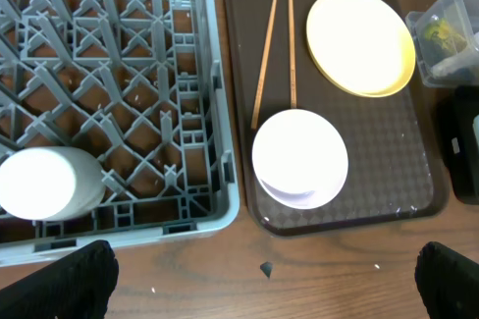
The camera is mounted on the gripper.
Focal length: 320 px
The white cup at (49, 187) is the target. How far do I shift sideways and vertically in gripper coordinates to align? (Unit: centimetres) Aligning the claw with the white cup at (49, 187) in the gripper's frame takes 16.8cm left and 6.7cm down.
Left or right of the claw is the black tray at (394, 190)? For the black tray at (394, 190), it's right.
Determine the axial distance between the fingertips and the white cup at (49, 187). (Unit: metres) 0.139m in the pointing direction.
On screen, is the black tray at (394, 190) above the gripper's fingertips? Yes.
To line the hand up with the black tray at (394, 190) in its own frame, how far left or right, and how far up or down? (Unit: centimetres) It's 18.5cm right and 18.0cm down in the gripper's frame.
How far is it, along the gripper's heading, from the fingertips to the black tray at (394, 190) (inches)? 12.1in.
